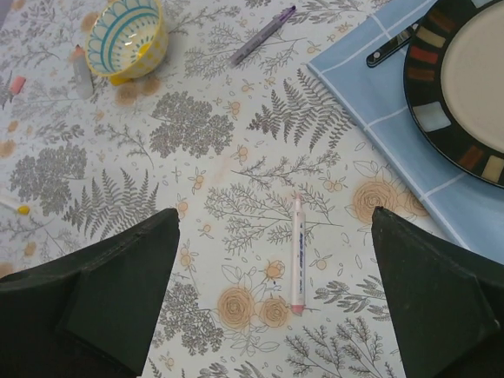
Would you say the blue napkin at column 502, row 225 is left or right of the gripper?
right
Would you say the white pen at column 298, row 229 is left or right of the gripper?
right
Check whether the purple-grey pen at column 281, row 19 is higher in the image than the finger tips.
Yes
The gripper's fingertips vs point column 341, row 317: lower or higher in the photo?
Higher
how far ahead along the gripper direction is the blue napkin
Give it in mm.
64
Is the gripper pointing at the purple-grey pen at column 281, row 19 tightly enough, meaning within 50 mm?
No
